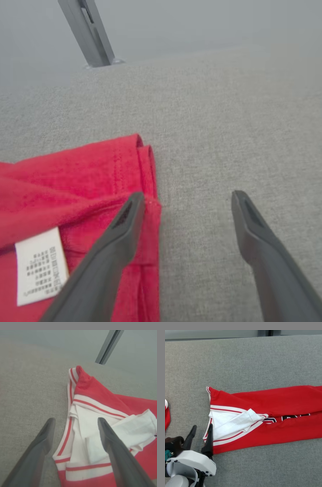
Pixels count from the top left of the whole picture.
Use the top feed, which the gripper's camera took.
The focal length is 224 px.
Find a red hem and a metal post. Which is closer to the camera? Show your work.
Red hem: pixel (11, 192), depth ≈ 12.5 cm
Metal post: pixel (86, 31), depth ≈ 51.4 cm
Depths: 12.5 < 51.4
Answer: red hem
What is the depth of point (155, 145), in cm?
17.0
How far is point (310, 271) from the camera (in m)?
0.108
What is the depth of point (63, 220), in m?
0.111
